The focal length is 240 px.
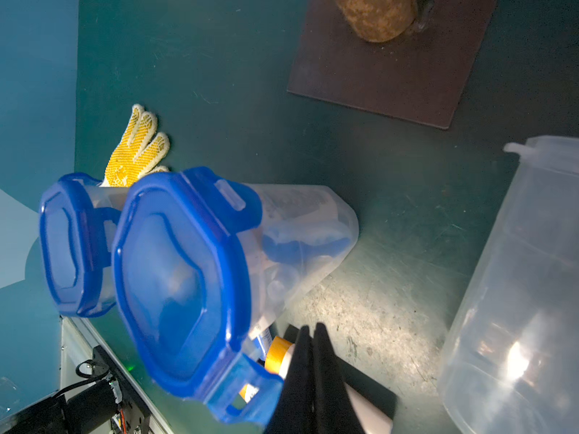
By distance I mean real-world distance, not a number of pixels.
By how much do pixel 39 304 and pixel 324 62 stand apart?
0.777 m

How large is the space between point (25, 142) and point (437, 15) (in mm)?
712

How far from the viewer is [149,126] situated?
366mm

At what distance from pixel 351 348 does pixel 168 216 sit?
0.624 ft

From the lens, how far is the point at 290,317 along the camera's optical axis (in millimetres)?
256

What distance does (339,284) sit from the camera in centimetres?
22.1

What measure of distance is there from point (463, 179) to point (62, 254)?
0.894 ft

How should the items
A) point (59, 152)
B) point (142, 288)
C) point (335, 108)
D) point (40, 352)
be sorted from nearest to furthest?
point (142, 288), point (335, 108), point (59, 152), point (40, 352)

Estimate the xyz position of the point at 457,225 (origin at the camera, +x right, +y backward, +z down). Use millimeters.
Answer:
(119, -164, 6)

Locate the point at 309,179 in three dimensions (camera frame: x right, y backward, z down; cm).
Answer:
(2.0, -22.9, -3.3)

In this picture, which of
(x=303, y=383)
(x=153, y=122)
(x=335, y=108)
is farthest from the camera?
(x=153, y=122)

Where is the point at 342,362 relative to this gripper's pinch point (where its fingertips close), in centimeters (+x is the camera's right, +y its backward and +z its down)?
(4.1, -13.0, 7.8)

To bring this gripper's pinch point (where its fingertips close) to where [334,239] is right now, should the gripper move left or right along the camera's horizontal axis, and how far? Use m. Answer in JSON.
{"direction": "right", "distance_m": 0.025}

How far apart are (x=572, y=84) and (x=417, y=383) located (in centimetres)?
21.2

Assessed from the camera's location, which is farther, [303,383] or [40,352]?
[40,352]

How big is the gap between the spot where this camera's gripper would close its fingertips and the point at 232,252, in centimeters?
4.4

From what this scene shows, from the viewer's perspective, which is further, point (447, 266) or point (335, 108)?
point (335, 108)

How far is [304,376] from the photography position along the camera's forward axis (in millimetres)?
71

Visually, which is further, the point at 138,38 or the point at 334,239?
the point at 138,38

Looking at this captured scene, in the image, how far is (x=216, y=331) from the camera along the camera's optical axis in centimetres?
9.8

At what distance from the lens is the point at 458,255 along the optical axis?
0.543ft

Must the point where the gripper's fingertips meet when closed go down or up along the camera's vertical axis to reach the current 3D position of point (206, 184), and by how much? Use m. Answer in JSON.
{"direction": "up", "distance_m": 0.058}

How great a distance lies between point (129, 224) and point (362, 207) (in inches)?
6.28

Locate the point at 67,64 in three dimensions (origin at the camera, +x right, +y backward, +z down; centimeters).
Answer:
(-44.7, -51.3, -28.8)

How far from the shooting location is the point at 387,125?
18.4 cm

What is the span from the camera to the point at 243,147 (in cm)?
27.3

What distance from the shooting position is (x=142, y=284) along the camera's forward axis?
0.404ft
